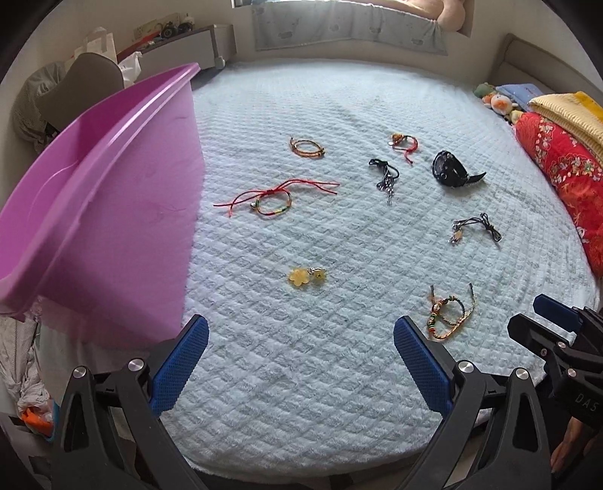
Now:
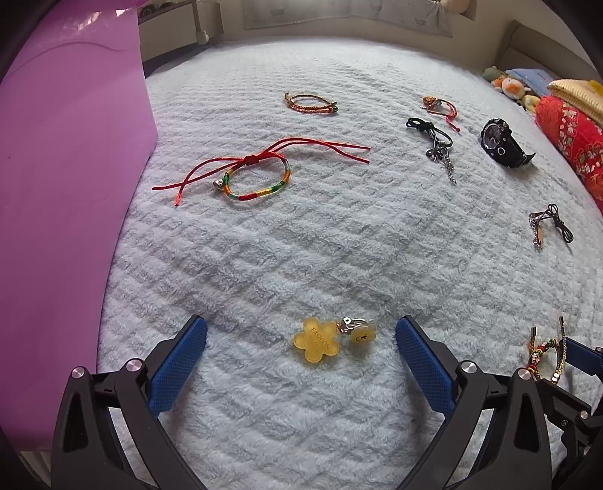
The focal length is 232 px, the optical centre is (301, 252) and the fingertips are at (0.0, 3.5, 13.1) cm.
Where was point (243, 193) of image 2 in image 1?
[267, 211]
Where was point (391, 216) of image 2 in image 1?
[342, 224]
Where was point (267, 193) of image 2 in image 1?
[279, 212]
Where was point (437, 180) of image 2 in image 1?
[377, 203]
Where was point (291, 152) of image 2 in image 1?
[292, 187]
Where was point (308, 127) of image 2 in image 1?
[303, 169]
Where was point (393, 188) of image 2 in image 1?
[347, 209]
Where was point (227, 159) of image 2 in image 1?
[257, 191]
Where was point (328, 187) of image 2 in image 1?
[311, 209]
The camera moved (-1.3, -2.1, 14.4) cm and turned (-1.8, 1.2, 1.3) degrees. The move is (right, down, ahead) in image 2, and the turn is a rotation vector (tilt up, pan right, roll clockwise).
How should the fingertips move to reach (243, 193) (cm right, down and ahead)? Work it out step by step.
Same point in image 1: (267, 211)
Lens distortion: small
Corrected for the turn = (267, 211) rotated by (1.8, -1.2, -1.3) degrees = (261, 204)
Parallax in x = 261 - 243 = 18 px
Pixels from centre = 261 - 301 = -40 px
Depth = (focal length * move right - pixels from centre * move ahead) / parallax = (232 * (-1.3) - (-40) * 14.4) / 18 = (-301.6 - (-576)) / 18 = 274.4 / 18 = 15.2 cm
Right of the camera ~ -4.0 cm
Down from the camera ~ -4.0 cm
Offset = (right, down, depth) - fingertips = (-4.0, -4.0, 15.2) - (0.0, 3.5, 13.1) = (-4.0, -7.5, 2.1) cm
Is that point where the fingertips would close? no
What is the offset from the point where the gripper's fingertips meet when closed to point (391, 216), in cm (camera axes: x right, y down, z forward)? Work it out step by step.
Same point in image 1: (342, 224)
Lens distortion: small
Corrected for the turn = (342, 224) rotated by (1.8, -1.2, -1.3) degrees = (336, 216)
Parallax in x = 336 - 391 = -55 px
Pixels from centre = 336 - 301 = 35 px
Depth = (focal length * move right - pixels from centre * move ahead) / parallax = (232 * (-1.3) - 35 * 14.4) / (-55) = (-301.6 - 504) / (-55) = -805.6 / (-55) = 14.6 cm
Right of the camera ~ 6.1 cm
Down from the camera ~ -2.4 cm
Offset = (right, down, depth) - fingertips = (6.1, -2.4, 14.6) - (0.0, 3.5, 13.1) = (6.1, -5.9, 1.5) cm
Is that point where the fingertips would close? no
